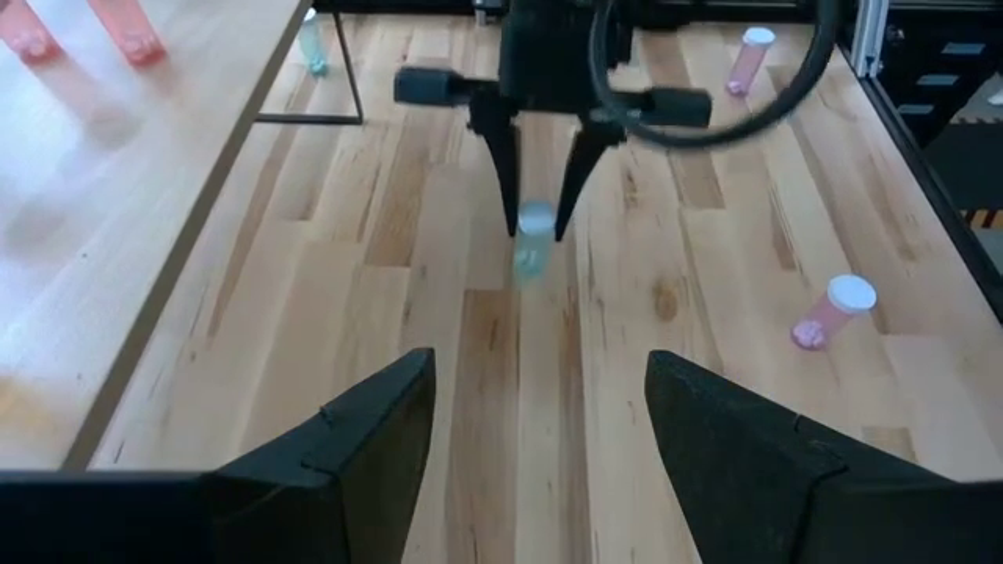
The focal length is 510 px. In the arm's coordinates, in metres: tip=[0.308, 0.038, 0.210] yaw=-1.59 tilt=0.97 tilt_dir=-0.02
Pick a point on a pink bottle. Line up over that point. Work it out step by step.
Pink bottle: at (848, 300)
Where the gripper would land: (527, 545)
Gap right in the image ~ 0.203 m
Gap up in the image ~ 0.128 m
Image right, in the arm's axes = (cos(yaw), sin(yaw)) = (cos(-1.59), sin(-1.59)) = (-0.019, -1.000)
Image up, in the arm's axes = (-sin(yaw), cos(yaw)) = (1.000, -0.019)
Move = gap right * image right + gap up * image up = 0.203 * (-0.019, -1.000) + 0.128 * (1.000, -0.019) = (0.124, -0.205) m
New position = tip + move = (0.308, 0.038) + (0.124, -0.205) = (0.432, -0.167) m
Distance to move = sqrt(0.124**2 + (-0.205)**2) = 0.240 m
Already lined up (within 0.02 m)? 0.240 >= 0.02, so no
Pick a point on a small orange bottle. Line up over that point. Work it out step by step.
Small orange bottle: at (123, 30)
Where the gripper would land: (527, 545)
Gap right in the image ~ -0.236 m
Gap up in the image ~ 0.248 m
Image right, in the arm's axes = (cos(yaw), sin(yaw)) = (cos(-1.59), sin(-1.59)) = (-0.019, -1.000)
Image up, in the arm's axes = (-sin(yaw), cos(yaw)) = (1.000, -0.019)
Move = gap right * image right + gap up * image up = -0.236 * (-0.019, -1.000) + 0.248 * (1.000, -0.019) = (0.252, 0.231) m
New position = tip + move = (0.308, 0.038) + (0.252, 0.231) = (0.560, 0.269) m
Distance to move = sqrt(0.252**2 + 0.231**2) = 0.342 m
Already lined up (within 0.02 m)? 0.342 >= 0.02, so no
